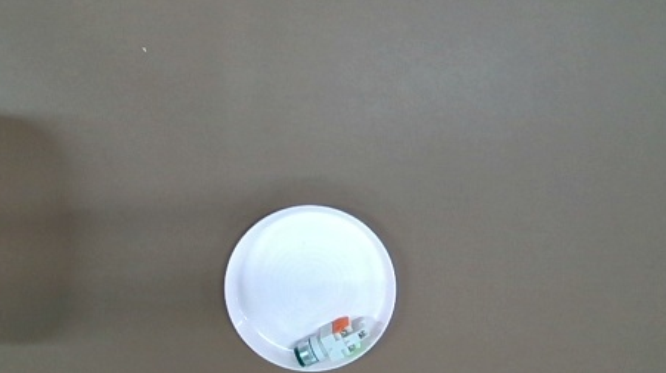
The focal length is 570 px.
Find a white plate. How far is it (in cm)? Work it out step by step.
Pixel: (309, 266)
Edges: (225, 288), (395, 288)
Size in pixels = 395 − 225 = 170 px
Real size ≈ 18.5 cm
Depth = focal length × real size / size in pixels = 570 × 18.5 / 170 = 62.0 cm
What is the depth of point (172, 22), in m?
0.600
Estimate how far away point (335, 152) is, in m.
0.615
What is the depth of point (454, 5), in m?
0.593
